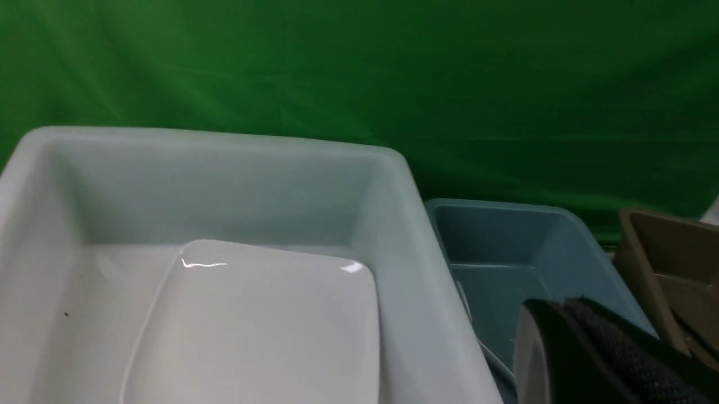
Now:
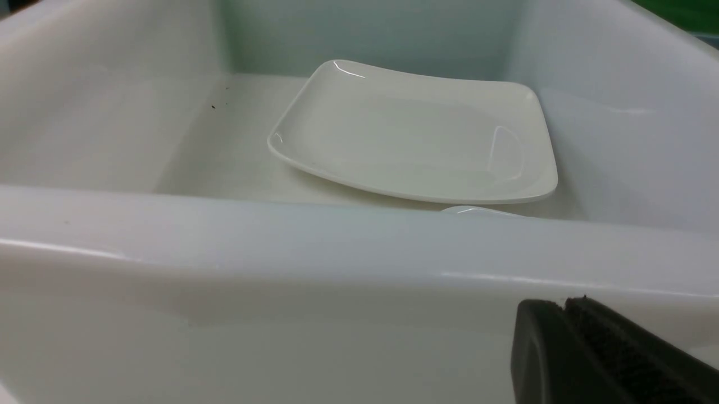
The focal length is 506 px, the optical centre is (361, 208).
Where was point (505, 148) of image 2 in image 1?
[347, 345]
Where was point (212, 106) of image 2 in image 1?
[66, 311]
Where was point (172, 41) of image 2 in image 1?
[19, 298]
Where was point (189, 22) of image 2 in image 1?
[34, 257]
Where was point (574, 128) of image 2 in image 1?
[399, 345]
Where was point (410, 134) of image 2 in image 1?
[265, 334]
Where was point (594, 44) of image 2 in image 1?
[413, 286]
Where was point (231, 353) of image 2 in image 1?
out of view
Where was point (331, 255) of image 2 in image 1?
out of view
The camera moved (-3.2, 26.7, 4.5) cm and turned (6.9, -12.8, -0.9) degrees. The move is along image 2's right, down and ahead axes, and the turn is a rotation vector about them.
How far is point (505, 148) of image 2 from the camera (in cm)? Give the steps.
Match in image 1: (347, 345)
Lens distortion: small
With the camera's turn undone = (347, 345) rotated by (-6.9, 12.8, 0.9) degrees = (460, 417)
Shift in y = 417 − 148 = 269 px
Pixels from centre = 417 − 208 = 209 px
Depth = (focal length × move down − pixels from centre × move ahead) ÷ shift = (506 × 26.7 − 209 × 4.5) ÷ 269 = (13510.2 − 940.5) ÷ 269 = 12569.7 ÷ 269 = 46.7 cm
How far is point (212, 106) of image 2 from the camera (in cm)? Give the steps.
Match in image 1: (66, 311)
Lens distortion: small
With the camera's turn undone = (66, 311) rotated by (-6.9, 12.8, 0.9) degrees = (194, 360)
Shift in y = 360 − 106 = 254 px
Pixels from centre = 360 − 208 = 152 px
Depth = (focal length × move down − pixels from centre × move ahead) ÷ shift = (506 × 26.7 − 152 × 4.5) ÷ 254 = (13510.2 − 684) ÷ 254 = 12826.2 ÷ 254 = 50.5 cm
